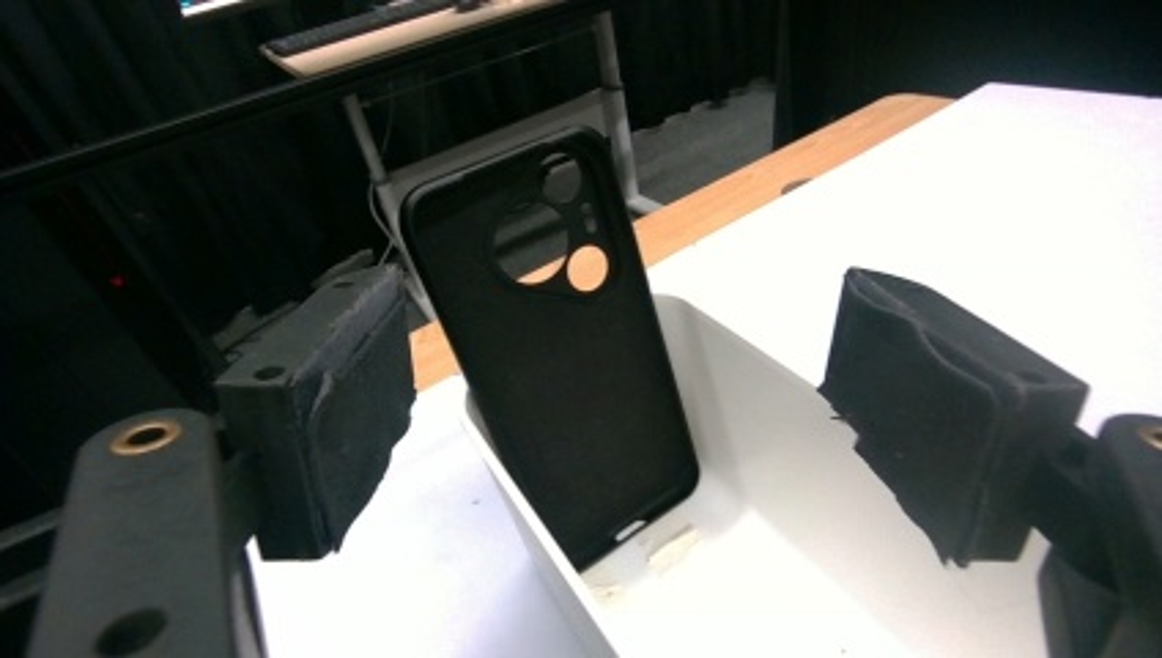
Prompt: Tell me how wide the phone case is.
Response: 77mm

Prompt: Guess how far the phone case is from the lens.
Response: 218mm

